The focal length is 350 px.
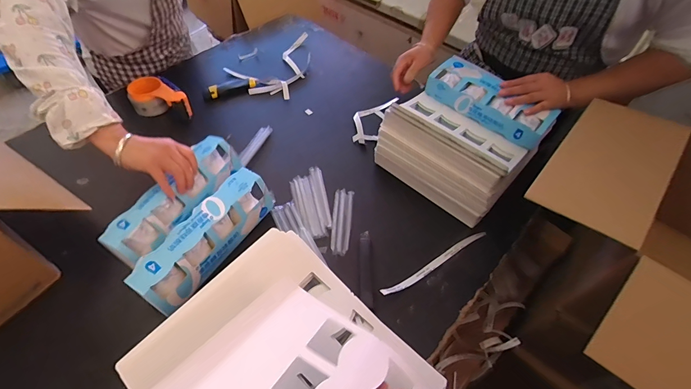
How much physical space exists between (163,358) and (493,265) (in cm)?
57.5

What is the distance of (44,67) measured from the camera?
1.772 feet

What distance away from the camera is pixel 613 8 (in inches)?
25.82

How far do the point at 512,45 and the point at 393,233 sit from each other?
495 mm

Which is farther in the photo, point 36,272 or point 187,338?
point 36,272

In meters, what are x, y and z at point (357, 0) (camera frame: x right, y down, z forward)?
(0.042, -0.708, 1.295)

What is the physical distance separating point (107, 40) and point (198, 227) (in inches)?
21.55

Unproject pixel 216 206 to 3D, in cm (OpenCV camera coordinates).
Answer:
(-22.5, 2.0, 61.7)

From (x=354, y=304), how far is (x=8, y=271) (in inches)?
20.94

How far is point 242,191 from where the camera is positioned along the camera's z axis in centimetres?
63.8

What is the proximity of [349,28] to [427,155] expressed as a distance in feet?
2.920

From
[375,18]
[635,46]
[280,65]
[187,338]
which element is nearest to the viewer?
[187,338]

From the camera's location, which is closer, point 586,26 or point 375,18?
point 586,26

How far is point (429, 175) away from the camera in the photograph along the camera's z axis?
728 mm

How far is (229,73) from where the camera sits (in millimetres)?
978

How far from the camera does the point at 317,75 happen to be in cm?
98.7

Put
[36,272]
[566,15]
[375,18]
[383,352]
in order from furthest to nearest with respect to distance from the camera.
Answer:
1. [375,18]
2. [566,15]
3. [36,272]
4. [383,352]

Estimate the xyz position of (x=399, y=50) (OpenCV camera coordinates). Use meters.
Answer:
(0.201, -0.541, 1.328)

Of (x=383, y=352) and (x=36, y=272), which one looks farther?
(x=36, y=272)

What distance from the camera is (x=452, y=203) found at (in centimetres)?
72.8

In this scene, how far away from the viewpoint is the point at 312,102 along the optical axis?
36.22 inches

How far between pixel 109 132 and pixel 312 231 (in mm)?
384

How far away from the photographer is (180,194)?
2.095 feet
